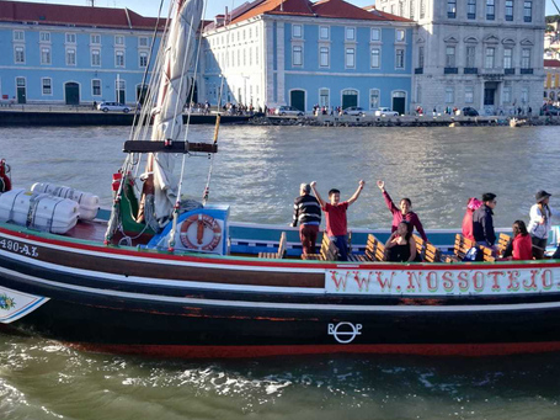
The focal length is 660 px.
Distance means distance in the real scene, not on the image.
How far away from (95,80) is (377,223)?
51061 mm

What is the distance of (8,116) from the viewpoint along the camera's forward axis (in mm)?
45012

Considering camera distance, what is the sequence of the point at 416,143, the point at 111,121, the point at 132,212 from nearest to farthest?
the point at 132,212, the point at 416,143, the point at 111,121

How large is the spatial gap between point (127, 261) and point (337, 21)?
4967 centimetres

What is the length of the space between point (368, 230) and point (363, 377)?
239 centimetres

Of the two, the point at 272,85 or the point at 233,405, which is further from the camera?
the point at 272,85

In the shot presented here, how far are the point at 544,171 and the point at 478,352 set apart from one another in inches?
734

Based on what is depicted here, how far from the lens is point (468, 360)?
779 cm

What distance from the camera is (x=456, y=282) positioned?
729cm

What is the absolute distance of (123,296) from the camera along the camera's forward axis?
7.44m

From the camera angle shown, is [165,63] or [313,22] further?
[313,22]

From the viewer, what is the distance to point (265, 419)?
22.2 ft

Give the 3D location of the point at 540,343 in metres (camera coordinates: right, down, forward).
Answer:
(3.13, 1.60, 7.78)

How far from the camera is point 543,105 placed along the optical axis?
197ft

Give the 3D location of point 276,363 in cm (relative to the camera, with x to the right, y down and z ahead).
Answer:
(-3, 176, 778)

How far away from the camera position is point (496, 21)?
57.8 meters

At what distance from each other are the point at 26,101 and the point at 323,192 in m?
46.3

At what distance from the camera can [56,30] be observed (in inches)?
2311

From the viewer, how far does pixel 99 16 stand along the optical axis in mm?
61825

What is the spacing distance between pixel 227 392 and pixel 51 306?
218cm

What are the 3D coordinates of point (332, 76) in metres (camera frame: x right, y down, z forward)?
(4.45, -11.19, 55.26)

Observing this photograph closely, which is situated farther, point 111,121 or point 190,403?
point 111,121

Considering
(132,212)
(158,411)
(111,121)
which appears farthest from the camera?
(111,121)
